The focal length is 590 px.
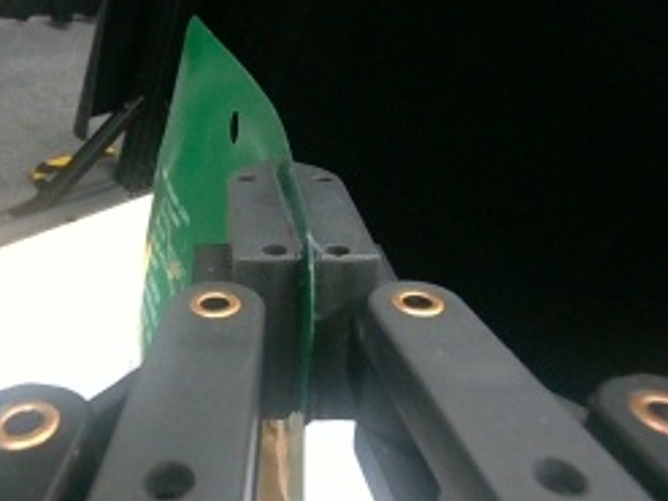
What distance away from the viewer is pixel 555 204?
1054mm

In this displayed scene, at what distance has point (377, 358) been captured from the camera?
0.247 feet

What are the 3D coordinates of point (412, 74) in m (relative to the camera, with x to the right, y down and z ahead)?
(0.139, -0.323, 1.099)

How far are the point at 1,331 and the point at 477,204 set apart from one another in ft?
2.961

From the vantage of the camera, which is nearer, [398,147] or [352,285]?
[352,285]

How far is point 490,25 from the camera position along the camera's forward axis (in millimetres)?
1012

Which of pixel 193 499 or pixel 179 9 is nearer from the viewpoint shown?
pixel 193 499

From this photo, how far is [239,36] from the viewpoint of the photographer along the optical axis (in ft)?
4.096

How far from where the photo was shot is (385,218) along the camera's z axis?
1.210 m

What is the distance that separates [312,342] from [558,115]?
101.4cm

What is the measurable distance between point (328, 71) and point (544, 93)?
40.3cm

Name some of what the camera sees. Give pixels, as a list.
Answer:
- green pouch (209, 163)

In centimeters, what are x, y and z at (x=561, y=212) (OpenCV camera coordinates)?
(37.4, -6.5, 105.3)

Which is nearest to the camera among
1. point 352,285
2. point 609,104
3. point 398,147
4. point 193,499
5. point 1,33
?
point 193,499

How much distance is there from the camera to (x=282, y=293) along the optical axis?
3.42 inches

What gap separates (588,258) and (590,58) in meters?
0.324

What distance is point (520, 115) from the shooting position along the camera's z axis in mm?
1035

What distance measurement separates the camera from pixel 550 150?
1.032 m
